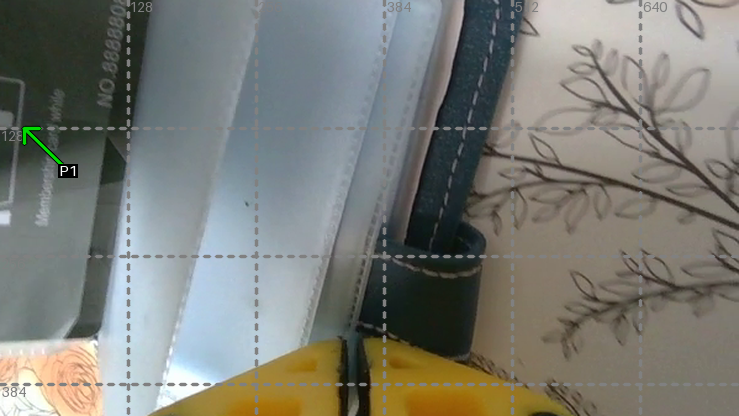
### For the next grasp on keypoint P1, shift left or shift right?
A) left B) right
A)

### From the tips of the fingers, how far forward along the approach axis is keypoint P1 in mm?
19mm

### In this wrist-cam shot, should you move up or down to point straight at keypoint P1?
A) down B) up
B)

